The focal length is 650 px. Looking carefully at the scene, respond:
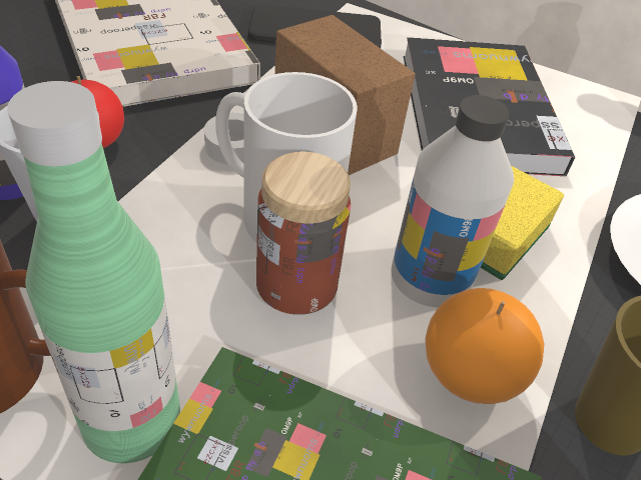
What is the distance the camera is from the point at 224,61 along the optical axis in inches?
25.59

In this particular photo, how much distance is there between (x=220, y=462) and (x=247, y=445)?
0.018 meters

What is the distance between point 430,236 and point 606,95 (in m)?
0.396

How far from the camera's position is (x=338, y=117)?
48.8cm

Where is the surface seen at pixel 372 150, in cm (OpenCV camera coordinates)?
(4.6, -8.0, 57.7)

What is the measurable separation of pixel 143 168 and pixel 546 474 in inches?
15.56

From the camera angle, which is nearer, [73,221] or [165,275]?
[73,221]

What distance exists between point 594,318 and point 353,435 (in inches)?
8.67

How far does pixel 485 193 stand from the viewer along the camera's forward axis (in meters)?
0.406

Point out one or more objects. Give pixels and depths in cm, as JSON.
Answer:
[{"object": "jar", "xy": [301, 231], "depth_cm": 40.1}, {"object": "book", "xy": [495, 78], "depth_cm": 67.0}, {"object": "mug", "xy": [16, 338], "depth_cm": 37.8}, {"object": "bottle", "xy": [454, 205], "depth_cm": 41.1}]

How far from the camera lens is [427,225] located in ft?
1.421

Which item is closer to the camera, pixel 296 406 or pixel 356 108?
pixel 296 406

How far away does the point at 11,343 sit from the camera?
0.374 meters

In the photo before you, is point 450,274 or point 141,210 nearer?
point 450,274

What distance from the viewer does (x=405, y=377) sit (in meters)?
0.439

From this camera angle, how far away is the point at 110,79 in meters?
0.611

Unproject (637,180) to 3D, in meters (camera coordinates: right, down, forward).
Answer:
(0.299, -0.056, 0.613)

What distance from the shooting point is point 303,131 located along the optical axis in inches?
20.25
